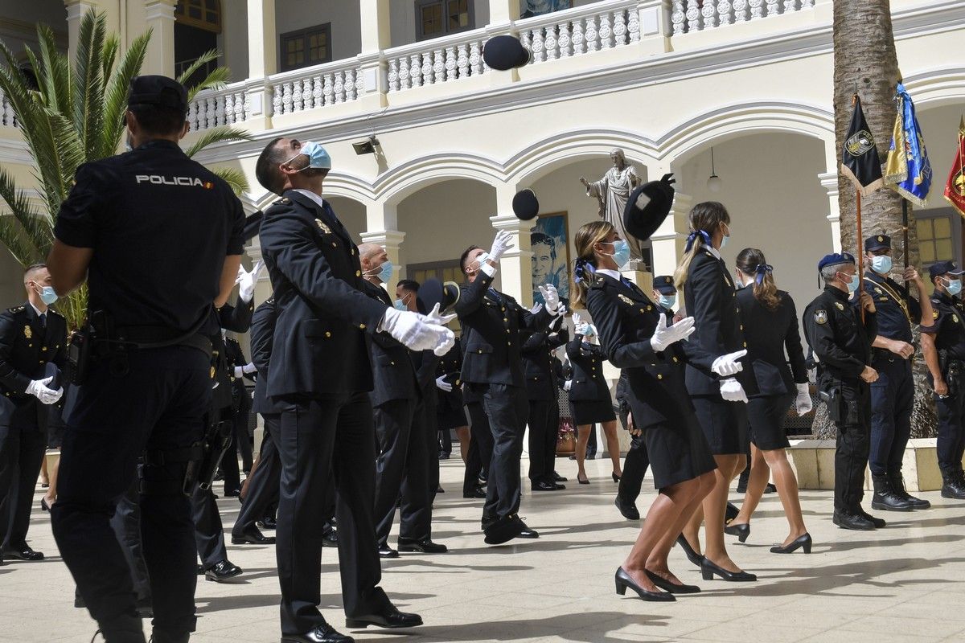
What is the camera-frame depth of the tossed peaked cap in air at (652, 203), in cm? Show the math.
Opposite edges: (672, 173), (629, 235)
Actual size across the view ≈ 37.9 cm
Size in pixels = √((672 - 629)² + (235 - 173)²) = 75 px
Focal length ≈ 1180 px
Depth = focal length · actual size / size in pixels = 1180 · 37.9 / 75 = 596.3 cm
